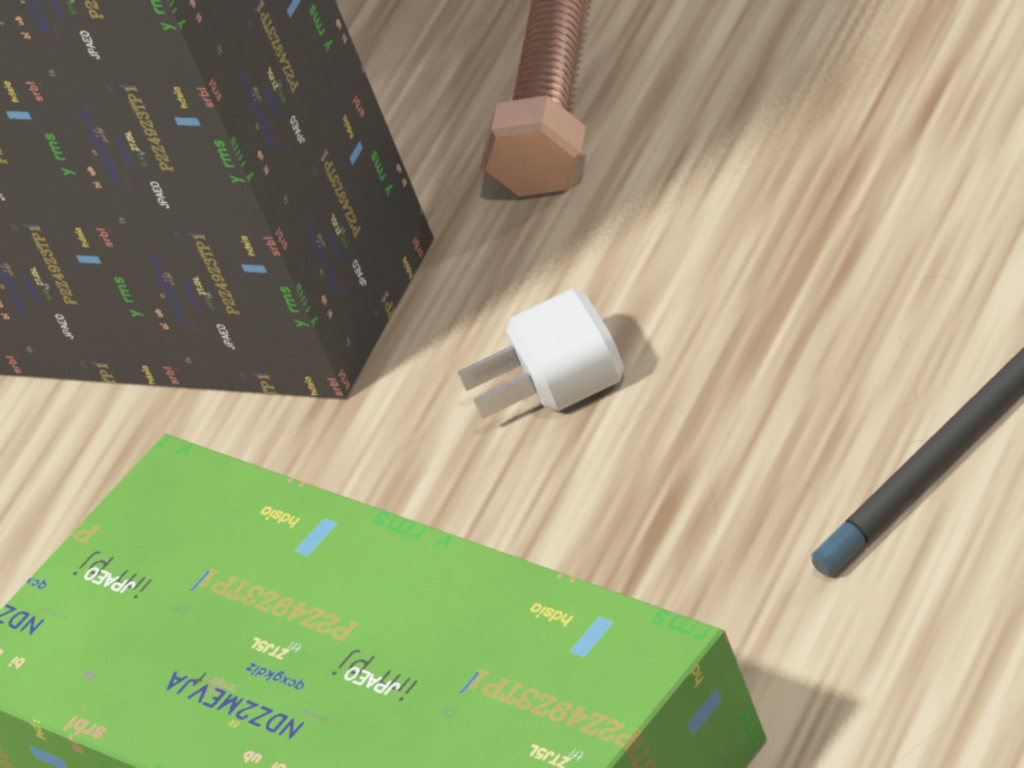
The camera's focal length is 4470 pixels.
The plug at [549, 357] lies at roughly 114 centimeters from the camera.
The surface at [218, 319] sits 117 centimeters from the camera.
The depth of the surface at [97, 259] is 118 centimeters.
